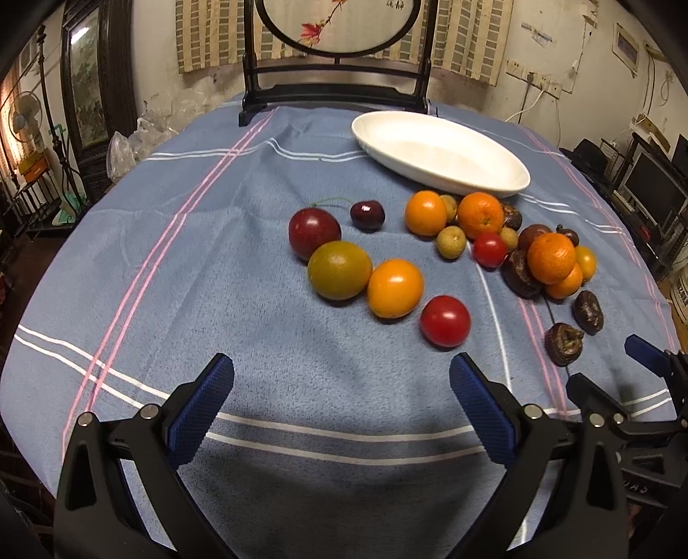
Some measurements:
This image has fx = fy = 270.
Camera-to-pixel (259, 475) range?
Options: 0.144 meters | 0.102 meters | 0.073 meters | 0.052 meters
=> 0.102 meters
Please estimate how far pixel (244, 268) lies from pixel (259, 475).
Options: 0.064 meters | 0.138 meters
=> 0.138 meters
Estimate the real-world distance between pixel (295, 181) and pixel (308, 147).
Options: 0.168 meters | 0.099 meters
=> 0.099 meters
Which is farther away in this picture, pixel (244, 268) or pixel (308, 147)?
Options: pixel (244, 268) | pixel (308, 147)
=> pixel (308, 147)
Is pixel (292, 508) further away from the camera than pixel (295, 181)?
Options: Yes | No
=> No
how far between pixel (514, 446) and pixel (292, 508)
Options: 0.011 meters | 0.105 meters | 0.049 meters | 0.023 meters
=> 0.105 meters
